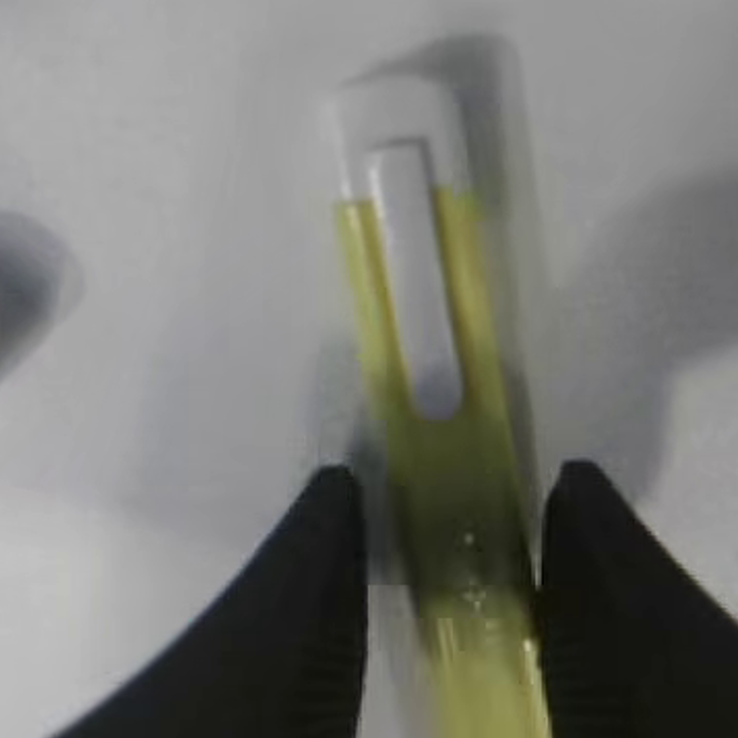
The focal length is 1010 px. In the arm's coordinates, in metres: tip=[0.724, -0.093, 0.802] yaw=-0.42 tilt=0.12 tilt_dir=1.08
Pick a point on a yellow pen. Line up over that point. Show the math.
Yellow pen: pixel (447, 507)
Going straight down, the gripper lands at: (446, 494)
Offset right in the image ≈ 0.001 m
Offset up in the image ≈ 0.000 m
Image right, in the arm's axes = (cos(yaw), sin(yaw)) = (cos(-0.42), sin(-0.42)) = (0.913, -0.408)
Image up, in the arm's axes = (-sin(yaw), cos(yaw)) = (0.408, 0.913)
Move = offset right × image right + offset up × image up = 0.001 × (0.913, -0.408) + 0.000 × (0.408, 0.913) = (0.001, 0.000) m
Target = tip + move = (0.724, -0.093) + (0.001, 0.000) = (0.725, -0.093) m
Distance to move = √(0.001² + 0.000²) = 0.001 m
Lined up before moving (within 0.02 m)? 0.001 < 0.02, so yes
